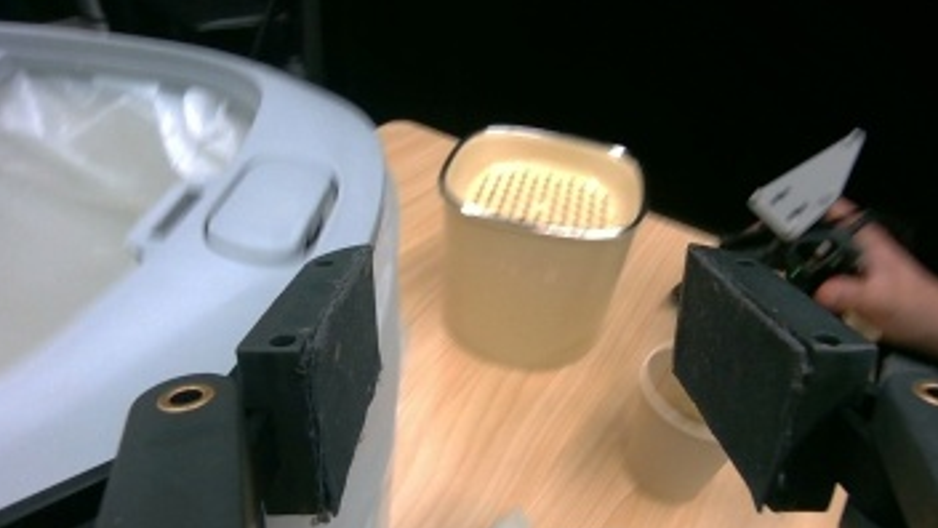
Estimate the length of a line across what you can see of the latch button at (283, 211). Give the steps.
Physical size ≈ 2.2 cm
Opposite edges: (217, 202), (325, 218)
Apparent size = sqrt((325 - 217)^2 + (218 - 202)^2) = 109 px
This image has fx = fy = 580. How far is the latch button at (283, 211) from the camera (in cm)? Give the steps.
Depth = focal length * physical size / apparent size = 580 * 2.2 / 109 = 11.7 cm
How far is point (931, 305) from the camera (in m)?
0.44
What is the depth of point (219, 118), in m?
0.19
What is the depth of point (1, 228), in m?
0.21
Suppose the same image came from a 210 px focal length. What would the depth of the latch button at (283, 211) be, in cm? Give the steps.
Depth = focal length * physical size / apparent size = 210 * 2.2 / 109 = 4.2 cm
